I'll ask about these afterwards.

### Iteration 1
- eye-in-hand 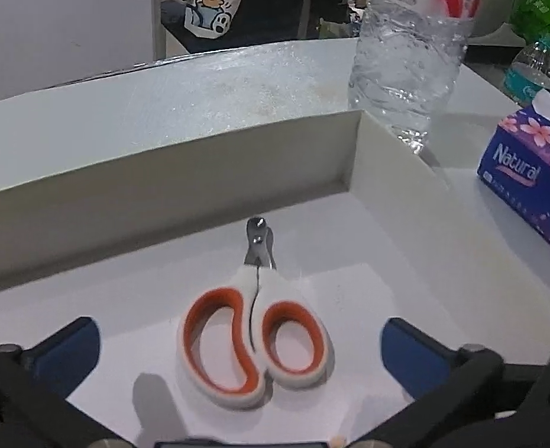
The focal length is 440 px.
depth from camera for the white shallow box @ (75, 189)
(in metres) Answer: 0.179
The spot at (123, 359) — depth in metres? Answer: 0.172
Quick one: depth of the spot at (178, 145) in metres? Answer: 0.194

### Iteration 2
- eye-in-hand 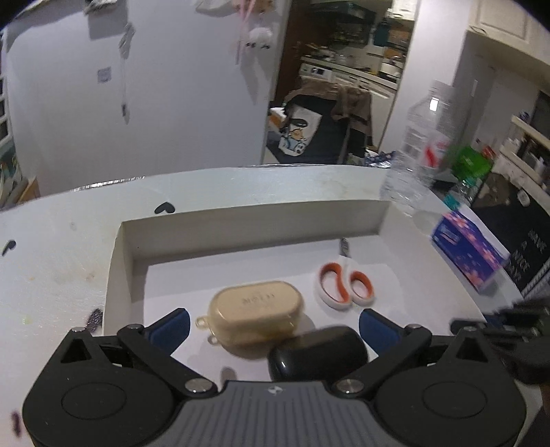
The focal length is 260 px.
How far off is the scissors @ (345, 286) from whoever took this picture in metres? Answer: 0.247

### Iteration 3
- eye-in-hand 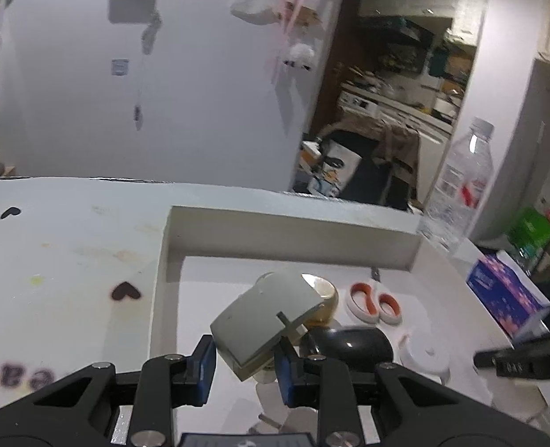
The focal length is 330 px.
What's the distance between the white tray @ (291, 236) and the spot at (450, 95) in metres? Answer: 2.303
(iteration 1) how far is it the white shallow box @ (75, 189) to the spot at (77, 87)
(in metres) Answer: 0.169
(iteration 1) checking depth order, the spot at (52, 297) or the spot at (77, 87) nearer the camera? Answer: spot at (52, 297)
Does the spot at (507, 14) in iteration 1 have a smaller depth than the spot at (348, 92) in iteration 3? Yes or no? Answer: yes
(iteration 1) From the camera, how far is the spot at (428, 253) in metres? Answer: 0.215
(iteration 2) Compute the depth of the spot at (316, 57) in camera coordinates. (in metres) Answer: 2.200
